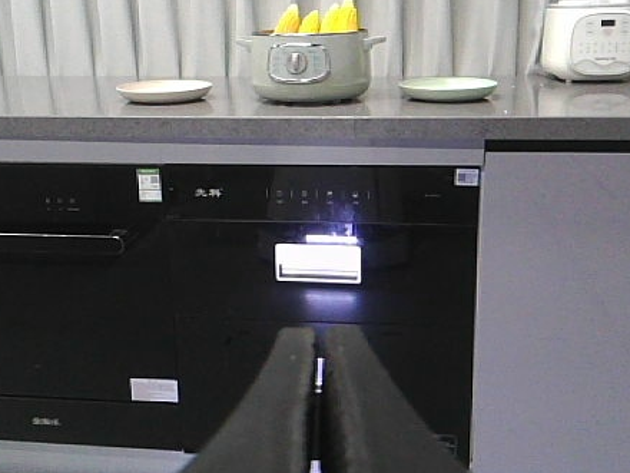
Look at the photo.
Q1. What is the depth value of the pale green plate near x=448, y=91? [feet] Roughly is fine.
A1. 5 feet

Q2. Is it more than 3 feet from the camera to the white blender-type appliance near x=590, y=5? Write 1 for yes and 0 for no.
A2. 1

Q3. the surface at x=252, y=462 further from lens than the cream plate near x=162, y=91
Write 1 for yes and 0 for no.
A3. 0

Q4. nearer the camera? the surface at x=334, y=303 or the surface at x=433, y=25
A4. the surface at x=334, y=303

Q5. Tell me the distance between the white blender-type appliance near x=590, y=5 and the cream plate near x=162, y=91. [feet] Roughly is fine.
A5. 3 feet

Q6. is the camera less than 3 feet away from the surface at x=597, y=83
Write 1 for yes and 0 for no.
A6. 0

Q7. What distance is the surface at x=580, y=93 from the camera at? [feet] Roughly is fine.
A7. 5 feet

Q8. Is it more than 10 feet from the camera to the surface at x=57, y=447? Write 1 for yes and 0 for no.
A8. 0

